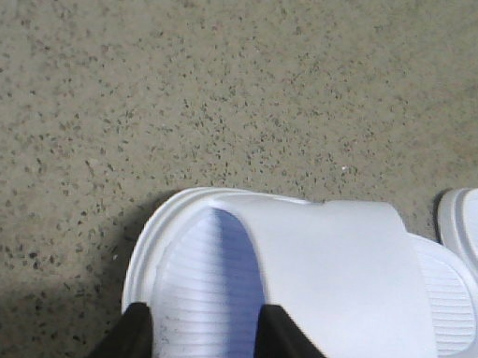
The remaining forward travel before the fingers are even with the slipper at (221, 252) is 0.071 metres.
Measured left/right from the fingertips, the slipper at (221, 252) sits 0.007 metres right.
